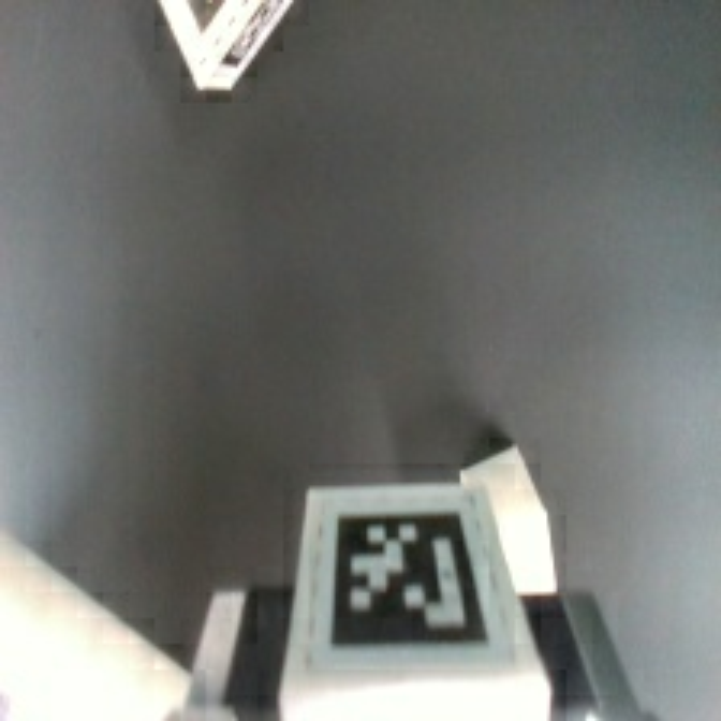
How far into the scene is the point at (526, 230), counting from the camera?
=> Somewhere near 16.9 centimeters.
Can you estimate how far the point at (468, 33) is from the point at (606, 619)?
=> 13.0 centimeters or so.
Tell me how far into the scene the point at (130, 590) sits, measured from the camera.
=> 18.8 centimeters from the camera.
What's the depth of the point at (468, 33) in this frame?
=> 16.0 centimeters, roughly.
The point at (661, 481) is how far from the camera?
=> Close to 18.3 centimeters.
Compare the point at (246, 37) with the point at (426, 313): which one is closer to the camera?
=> The point at (246, 37), it seems.
